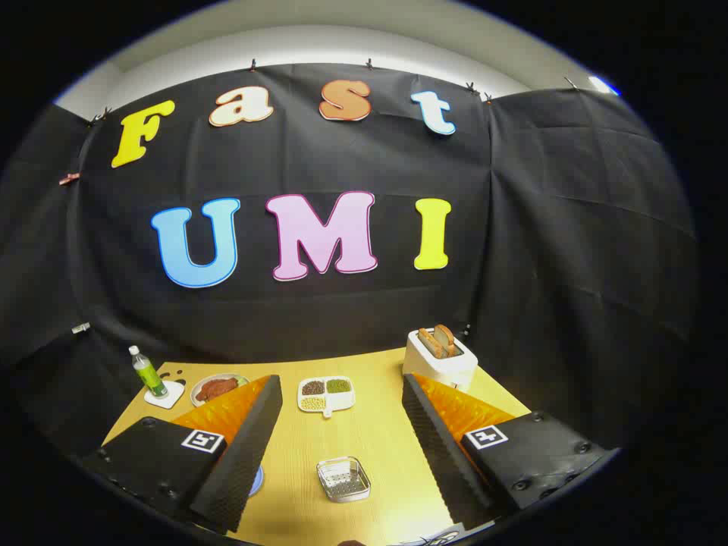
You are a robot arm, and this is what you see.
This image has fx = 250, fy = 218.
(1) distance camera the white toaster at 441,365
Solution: roughly 48.4 centimeters
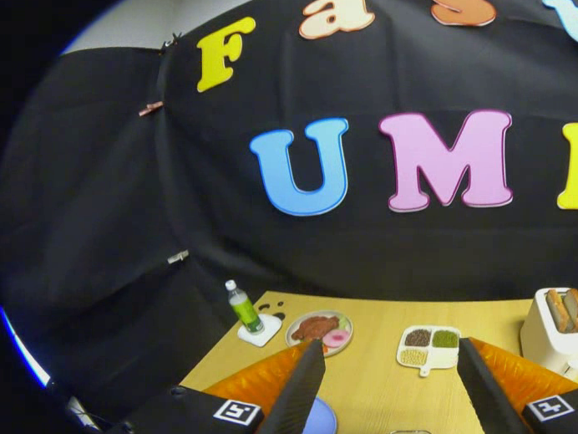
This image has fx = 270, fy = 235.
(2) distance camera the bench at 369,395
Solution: roughly 45.6 centimeters
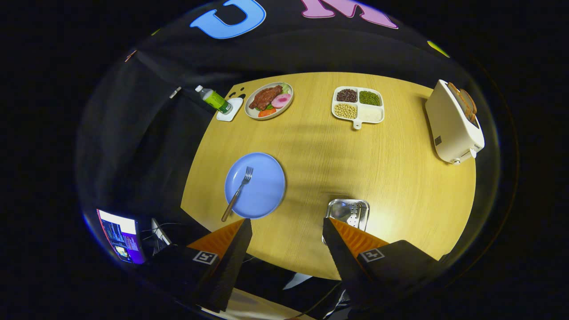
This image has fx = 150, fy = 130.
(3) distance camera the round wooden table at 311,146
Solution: roughly 38.5 centimeters
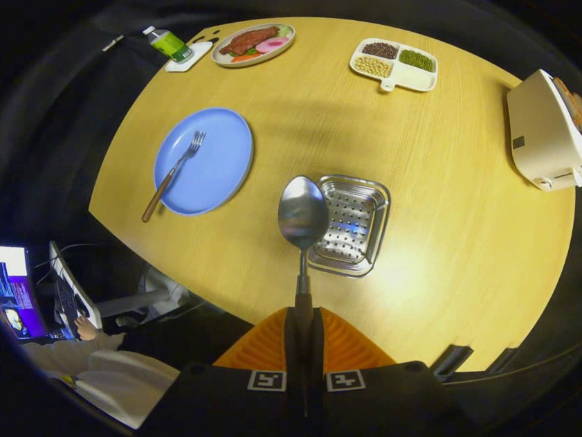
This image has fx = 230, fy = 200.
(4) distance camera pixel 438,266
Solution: roughly 25.8 centimeters
